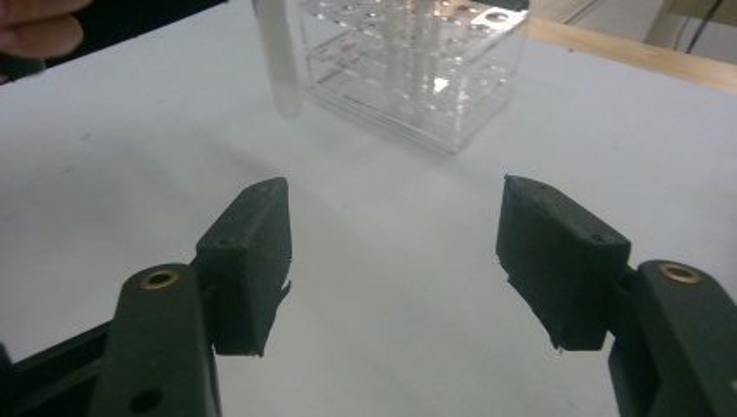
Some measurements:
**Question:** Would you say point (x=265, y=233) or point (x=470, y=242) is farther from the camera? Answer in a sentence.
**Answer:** Between point (x=470, y=242) and point (x=265, y=233), the one that lies farther from the camera is point (x=470, y=242).

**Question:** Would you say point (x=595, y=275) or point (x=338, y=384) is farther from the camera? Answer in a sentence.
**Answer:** Between point (x=338, y=384) and point (x=595, y=275), the one that lies farther from the camera is point (x=338, y=384).

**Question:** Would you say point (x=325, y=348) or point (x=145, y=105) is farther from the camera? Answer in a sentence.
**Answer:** Between point (x=145, y=105) and point (x=325, y=348), the one that lies farther from the camera is point (x=145, y=105).

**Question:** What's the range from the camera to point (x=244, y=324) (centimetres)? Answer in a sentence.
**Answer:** Seen from the camera, point (x=244, y=324) lies at a depth of 7.5 cm.

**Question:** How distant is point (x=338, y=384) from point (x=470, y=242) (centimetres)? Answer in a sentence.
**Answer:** From point (x=470, y=242) to point (x=338, y=384) it is 10.7 cm.

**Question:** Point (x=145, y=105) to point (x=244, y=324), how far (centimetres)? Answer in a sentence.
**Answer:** The distance of point (x=145, y=105) from point (x=244, y=324) is about 33.6 cm.

